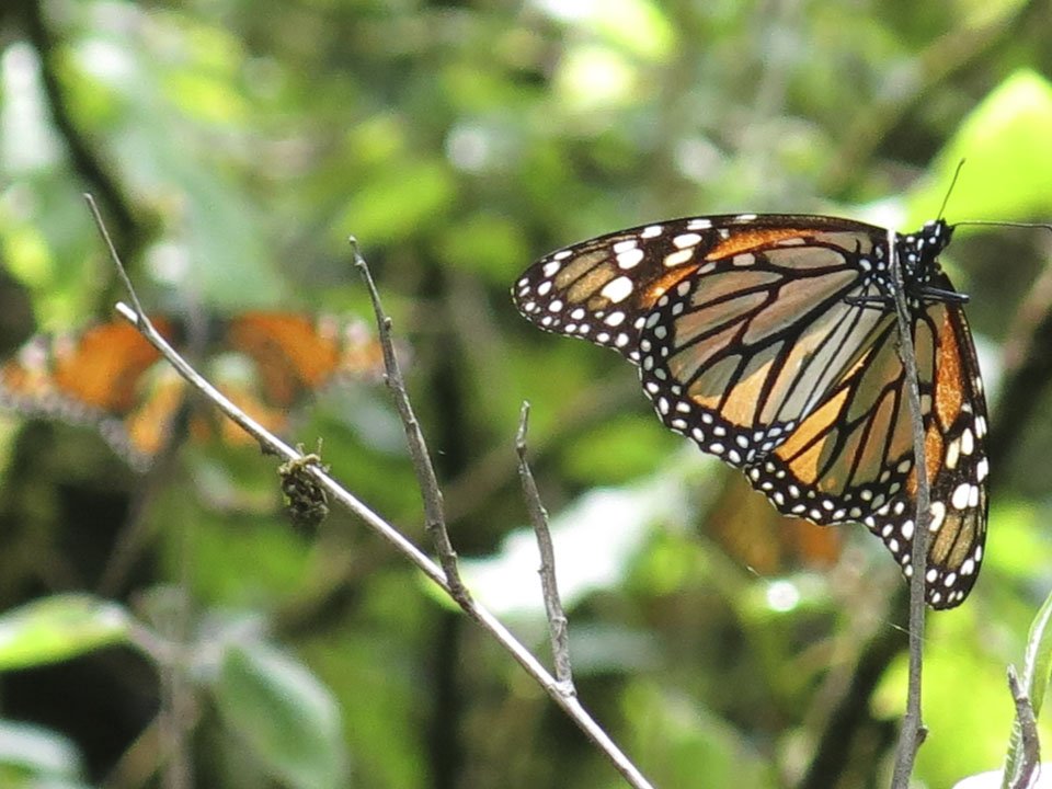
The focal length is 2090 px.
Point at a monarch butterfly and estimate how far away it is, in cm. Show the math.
Location: (795, 365)
Edges: (587, 240), (985, 483)
Span in pixels = √((985 − 587)² + (483 − 240)²) = 466 px
Physical span ≈ 5.3 cm
Distance from the camera = focal length × physical span / span in pixels = 2090 × 5.3 / 466 = 23.8 cm
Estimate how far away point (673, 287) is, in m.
0.237
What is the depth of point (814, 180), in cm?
35.7
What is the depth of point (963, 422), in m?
0.226
